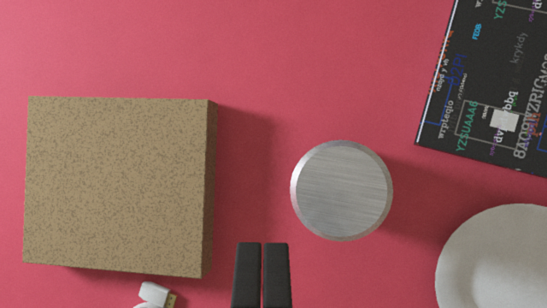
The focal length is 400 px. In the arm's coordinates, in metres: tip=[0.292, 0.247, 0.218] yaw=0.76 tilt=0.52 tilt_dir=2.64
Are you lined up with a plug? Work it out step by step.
Plug: pixel (157, 294)
Going straight down, the gripper lands at: (304, 195)
Gap right in the image ≈ -0.143 m
Gap up in the image ≈ -0.103 m
Image right, in the arm's axes = (cos(yaw), sin(yaw)) = (cos(0.76), sin(0.76)) = (0.725, 0.689)
Image up, in the arm's axes = (-sin(yaw), cos(yaw)) = (-0.689, 0.725)
Move = gap right × image right + gap up × image up = -0.143 × (0.725, 0.689) + (-0.103) × (-0.689, 0.725) = (-0.033, -0.173) m
Goal = tip + move = (0.292, 0.247) + (-0.033, -0.173) = (0.259, 0.074) m
Length of the move = √((-0.033)² + (-0.173)²) = 0.176 m
Lined up (within 0.02 m)? 0.176 ≥ 0.02, so no
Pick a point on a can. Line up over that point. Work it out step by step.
Can: pixel (341, 190)
Going straight down, the gripper lands at: (304, 195)
Gap right in the image ≈ 0.033 m
Gap up in the image ≈ 0.017 m
Image right, in the arm's axes = (cos(yaw), sin(yaw)) = (cos(0.76), sin(0.76)) = (0.725, 0.689)
Image up, in the arm's axes = (-sin(yaw), cos(yaw)) = (-0.689, 0.725)
Move = gap right × image right + gap up × image up = 0.033 × (0.725, 0.689) + 0.017 × (-0.689, 0.725) = (0.012, 0.035) m
Goal = tip + move = (0.292, 0.247) + (0.012, 0.035) = (0.304, 0.282) m
Length of the move = √(0.012² + 0.035²) = 0.037 m
Lined up before the move (within 0.02 m)? 0.037 ≥ 0.02, so no
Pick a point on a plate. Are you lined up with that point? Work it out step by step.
Plate: pixel (496, 260)
Going straight down, the gripper lands at: (304, 195)
Gap right in the image ≈ 0.171 m
Gap up in the image ≈ -0.051 m
Image right, in the arm's axes = (cos(yaw), sin(yaw)) = (cos(0.76), sin(0.76)) = (0.725, 0.689)
Image up, in the arm's axes = (-sin(yaw), cos(yaw)) = (-0.689, 0.725)
Move = gap right × image right + gap up × image up = 0.171 × (0.725, 0.689) + (-0.051) × (-0.689, 0.725) = (0.159, 0.081) m
Goal = tip + move = (0.292, 0.247) + (0.159, 0.081) = (0.451, 0.328) m
Length of the move = √(0.159² + 0.081²) = 0.178 m
Lined up (within 0.02 m)? 0.178 ≥ 0.02, so no
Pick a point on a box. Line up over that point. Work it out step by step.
Box: pixel (121, 184)
Going straight down, the gripper lands at: (304, 195)
Gap right in the image ≈ -0.171 m
Gap up in the image ≈ 0.008 m
Image right, in the arm's axes = (cos(yaw), sin(yaw)) = (cos(0.76), sin(0.76)) = (0.725, 0.689)
Image up, in the arm's axes = (-sin(yaw), cos(yaw)) = (-0.689, 0.725)
Move = gap right × image right + gap up × image up = -0.171 × (0.725, 0.689) + 0.008 × (-0.689, 0.725) = (-0.129, -0.112) m
Goal = tip + move = (0.292, 0.247) + (-0.129, -0.112) = (0.163, 0.135) m
Length of the move = √((-0.129)² + (-0.112)²) = 0.171 m
Lined up before the move (within 0.02 m)? 0.171 ≥ 0.02, so no
